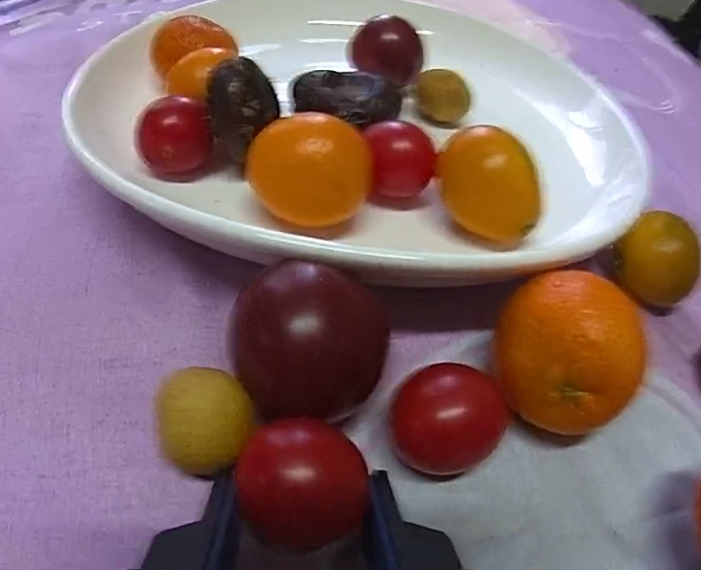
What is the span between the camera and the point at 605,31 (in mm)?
432

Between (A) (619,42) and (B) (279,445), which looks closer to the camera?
(B) (279,445)

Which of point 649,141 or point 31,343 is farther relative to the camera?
point 649,141

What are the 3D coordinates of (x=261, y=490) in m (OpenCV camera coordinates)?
(-0.018, 0.041, 0.098)

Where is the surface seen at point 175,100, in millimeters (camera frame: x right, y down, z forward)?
(-62, -70, 178)

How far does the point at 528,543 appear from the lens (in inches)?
4.69

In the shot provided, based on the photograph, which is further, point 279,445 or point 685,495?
point 685,495

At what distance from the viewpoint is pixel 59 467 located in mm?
114

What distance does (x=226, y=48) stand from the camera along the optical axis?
0.747 feet

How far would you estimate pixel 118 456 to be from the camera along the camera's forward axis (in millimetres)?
120

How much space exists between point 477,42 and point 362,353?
249mm

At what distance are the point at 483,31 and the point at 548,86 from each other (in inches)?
2.24

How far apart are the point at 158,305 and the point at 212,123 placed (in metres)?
0.067

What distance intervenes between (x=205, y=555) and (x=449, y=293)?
0.388ft

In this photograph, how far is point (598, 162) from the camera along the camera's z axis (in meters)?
0.219

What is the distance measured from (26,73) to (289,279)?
0.833ft

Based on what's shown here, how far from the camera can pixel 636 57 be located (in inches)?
15.75

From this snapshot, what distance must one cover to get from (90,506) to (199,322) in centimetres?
6.3

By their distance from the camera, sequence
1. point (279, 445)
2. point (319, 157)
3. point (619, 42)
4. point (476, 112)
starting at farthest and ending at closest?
point (619, 42)
point (476, 112)
point (319, 157)
point (279, 445)

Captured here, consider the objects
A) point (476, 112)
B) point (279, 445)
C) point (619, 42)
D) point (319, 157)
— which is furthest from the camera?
point (619, 42)

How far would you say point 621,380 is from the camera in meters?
0.122

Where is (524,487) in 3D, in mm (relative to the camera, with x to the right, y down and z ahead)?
(49, 54, 130)

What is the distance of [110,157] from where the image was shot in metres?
0.176
